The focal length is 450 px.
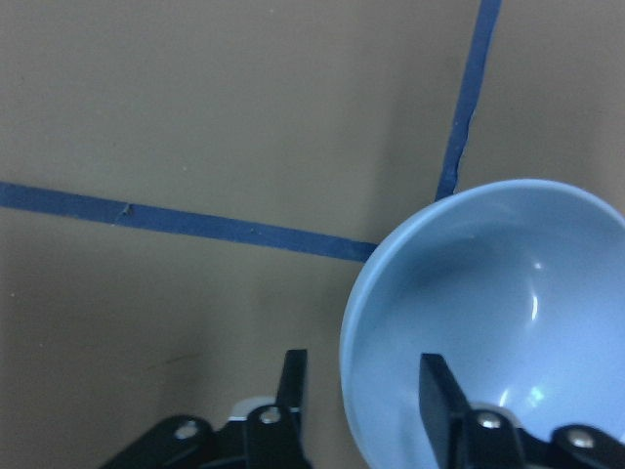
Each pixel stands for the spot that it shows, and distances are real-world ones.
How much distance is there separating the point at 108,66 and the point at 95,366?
0.130 m

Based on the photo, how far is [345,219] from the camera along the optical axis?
21.3cm

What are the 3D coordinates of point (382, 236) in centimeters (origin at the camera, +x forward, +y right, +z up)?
(21.7, 3.2, 0.0)

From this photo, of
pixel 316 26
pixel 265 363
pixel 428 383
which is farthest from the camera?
pixel 265 363

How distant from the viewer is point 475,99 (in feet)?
0.704

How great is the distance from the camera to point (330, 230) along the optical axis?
0.696 feet

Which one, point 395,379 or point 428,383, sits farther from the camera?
point 395,379

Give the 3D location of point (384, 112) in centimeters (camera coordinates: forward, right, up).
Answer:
(20.8, 3.2, 5.7)

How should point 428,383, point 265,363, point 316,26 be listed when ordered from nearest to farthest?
point 428,383
point 316,26
point 265,363

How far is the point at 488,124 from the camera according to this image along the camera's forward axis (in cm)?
21.8

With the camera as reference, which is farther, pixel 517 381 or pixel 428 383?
pixel 517 381

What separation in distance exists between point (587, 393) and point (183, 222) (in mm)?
193

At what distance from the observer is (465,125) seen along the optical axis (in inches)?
8.49

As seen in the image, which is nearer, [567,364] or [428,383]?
[428,383]

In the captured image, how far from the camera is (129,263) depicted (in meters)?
0.198

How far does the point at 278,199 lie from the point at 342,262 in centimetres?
4.3

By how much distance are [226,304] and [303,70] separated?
0.110 m

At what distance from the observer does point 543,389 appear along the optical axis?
0.681 ft

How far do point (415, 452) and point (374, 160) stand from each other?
130mm

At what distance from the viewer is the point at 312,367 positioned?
222 mm

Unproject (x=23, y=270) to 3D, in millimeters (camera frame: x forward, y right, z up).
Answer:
(191, -123, -14)

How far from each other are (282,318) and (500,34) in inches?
6.61

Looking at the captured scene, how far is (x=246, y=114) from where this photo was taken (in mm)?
197
